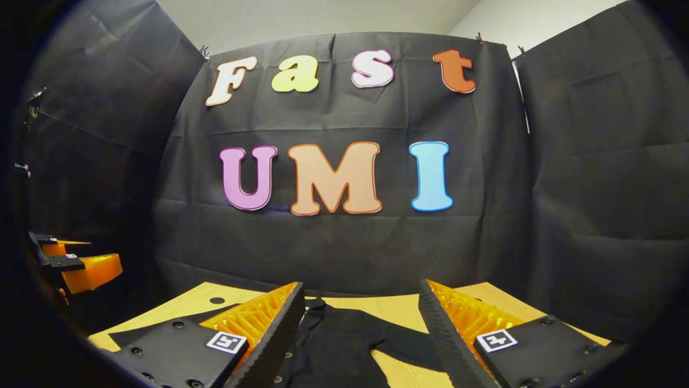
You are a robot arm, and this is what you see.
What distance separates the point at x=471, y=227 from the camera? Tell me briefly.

About 83.9 cm from the camera.

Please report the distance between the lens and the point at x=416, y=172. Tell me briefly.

88.3 cm.

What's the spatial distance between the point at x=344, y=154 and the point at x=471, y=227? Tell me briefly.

About 59.8 cm, straight-line.

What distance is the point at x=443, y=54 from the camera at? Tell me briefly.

Approximately 92.1 cm.

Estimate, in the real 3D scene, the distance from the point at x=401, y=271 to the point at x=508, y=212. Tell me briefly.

About 52.4 cm, straight-line.

